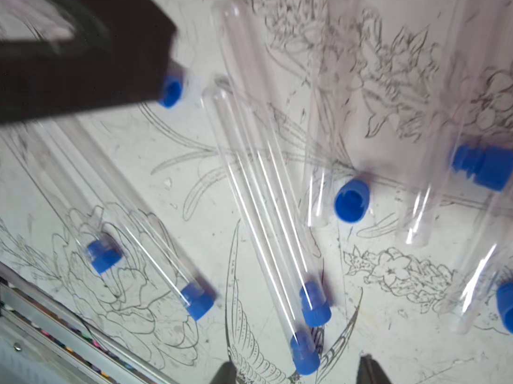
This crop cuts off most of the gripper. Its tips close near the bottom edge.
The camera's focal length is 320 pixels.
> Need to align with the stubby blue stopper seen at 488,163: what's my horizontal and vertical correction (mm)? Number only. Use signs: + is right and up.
[+74, +45]
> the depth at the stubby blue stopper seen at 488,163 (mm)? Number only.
124
